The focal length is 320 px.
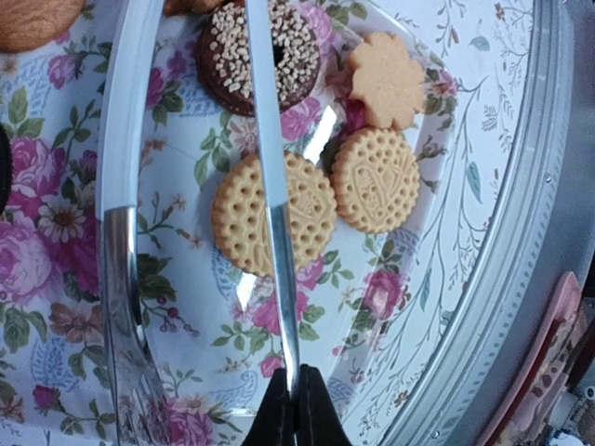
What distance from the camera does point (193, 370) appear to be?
0.122 meters

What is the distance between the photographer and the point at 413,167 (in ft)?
0.460

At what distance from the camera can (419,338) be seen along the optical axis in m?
0.193

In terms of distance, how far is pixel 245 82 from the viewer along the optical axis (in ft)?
0.308

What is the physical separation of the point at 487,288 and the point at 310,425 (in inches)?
8.87

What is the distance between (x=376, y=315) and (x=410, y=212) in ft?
0.176

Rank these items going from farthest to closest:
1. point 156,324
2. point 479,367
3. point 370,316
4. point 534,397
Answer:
point 534,397, point 479,367, point 370,316, point 156,324

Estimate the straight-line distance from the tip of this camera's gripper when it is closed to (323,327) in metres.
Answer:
0.057

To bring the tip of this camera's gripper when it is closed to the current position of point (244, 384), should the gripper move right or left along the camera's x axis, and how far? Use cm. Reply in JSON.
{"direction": "left", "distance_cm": 2.4}

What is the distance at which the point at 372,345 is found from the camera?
0.149m

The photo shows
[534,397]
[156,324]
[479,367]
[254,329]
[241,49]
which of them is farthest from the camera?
[534,397]

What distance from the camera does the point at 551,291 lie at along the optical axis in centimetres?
32.6

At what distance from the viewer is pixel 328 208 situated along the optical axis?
0.123 m

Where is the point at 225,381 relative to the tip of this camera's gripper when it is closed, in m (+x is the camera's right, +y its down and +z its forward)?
(-0.032, 0.023, 0.036)

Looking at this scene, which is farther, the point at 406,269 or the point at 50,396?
the point at 406,269

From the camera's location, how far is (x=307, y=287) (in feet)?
0.458

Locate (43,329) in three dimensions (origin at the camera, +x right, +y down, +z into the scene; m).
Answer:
(-0.097, 0.042, 0.090)

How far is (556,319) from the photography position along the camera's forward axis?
35.3 cm

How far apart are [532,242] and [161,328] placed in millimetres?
322

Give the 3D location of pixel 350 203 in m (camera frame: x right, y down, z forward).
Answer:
(0.023, -0.007, 0.127)

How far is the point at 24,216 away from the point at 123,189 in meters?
0.058

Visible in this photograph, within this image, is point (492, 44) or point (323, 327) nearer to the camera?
point (323, 327)

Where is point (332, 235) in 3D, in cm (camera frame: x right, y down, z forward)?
(1.7, 0.7, 14.0)

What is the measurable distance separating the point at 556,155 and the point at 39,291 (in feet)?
1.393

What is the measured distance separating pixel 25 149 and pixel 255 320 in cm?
11.2

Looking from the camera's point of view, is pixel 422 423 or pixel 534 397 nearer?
pixel 422 423

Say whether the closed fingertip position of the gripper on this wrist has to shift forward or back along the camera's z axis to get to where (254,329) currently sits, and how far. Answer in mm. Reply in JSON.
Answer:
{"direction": "forward", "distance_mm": 38}
